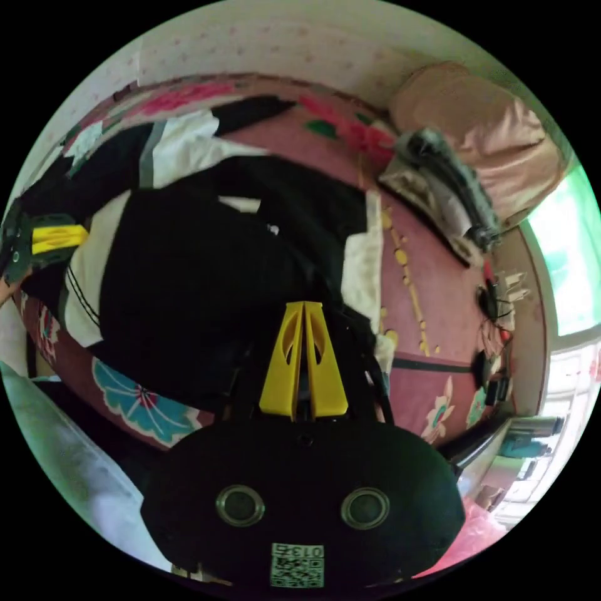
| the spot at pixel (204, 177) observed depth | 9.3 inches |
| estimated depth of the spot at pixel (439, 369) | 12.1 inches |
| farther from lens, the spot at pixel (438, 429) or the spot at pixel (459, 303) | the spot at pixel (459, 303) |
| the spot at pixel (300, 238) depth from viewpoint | 9.7 inches |
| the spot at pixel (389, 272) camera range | 12.4 inches |
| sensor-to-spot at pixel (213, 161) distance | 9.6 inches |
